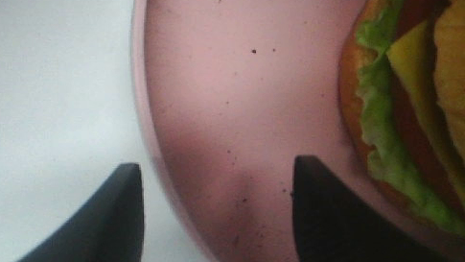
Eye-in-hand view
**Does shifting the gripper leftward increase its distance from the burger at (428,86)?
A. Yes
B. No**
A

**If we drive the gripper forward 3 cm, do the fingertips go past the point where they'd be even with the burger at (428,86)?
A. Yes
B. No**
B

